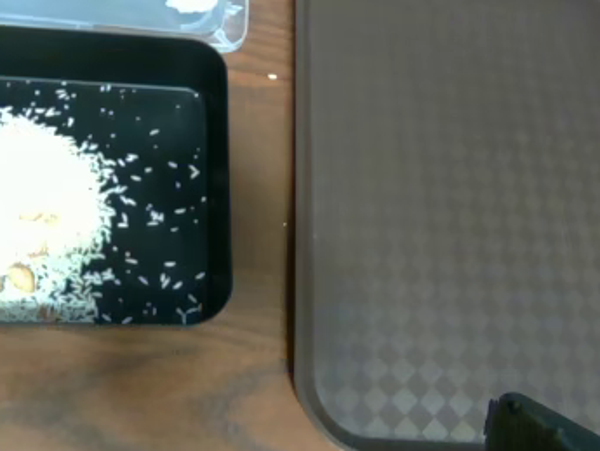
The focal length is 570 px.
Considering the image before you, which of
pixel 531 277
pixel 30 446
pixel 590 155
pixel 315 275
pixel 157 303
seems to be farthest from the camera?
pixel 590 155

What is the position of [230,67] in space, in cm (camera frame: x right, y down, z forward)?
(-5.1, -11.5, 40.6)

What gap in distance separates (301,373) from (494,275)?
0.497ft

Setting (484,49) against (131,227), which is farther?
(484,49)

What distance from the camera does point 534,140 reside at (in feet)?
1.464

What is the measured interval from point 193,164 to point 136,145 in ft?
0.130

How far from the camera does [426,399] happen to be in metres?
0.347

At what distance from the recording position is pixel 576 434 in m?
0.081

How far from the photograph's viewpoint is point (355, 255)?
372mm

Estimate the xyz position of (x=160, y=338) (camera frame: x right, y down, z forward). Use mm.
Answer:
(-82, 66, 323)

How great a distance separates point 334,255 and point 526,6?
29.6cm

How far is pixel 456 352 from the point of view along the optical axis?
0.364m

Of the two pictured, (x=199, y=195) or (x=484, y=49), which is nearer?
(x=199, y=195)

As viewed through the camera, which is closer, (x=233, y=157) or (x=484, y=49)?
(x=233, y=157)

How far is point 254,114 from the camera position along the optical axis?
39.6 centimetres

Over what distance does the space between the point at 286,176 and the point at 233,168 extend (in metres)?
0.036

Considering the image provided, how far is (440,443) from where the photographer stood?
33.9 cm

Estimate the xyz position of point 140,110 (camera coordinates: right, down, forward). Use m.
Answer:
(-0.109, -0.078, 0.373)

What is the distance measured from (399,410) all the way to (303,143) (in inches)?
7.13

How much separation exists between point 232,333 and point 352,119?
7.02 inches

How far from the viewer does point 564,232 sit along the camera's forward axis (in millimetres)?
419

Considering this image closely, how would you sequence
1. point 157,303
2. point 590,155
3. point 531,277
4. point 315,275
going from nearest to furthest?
point 157,303, point 315,275, point 531,277, point 590,155

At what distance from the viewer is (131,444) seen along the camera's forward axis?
297 mm
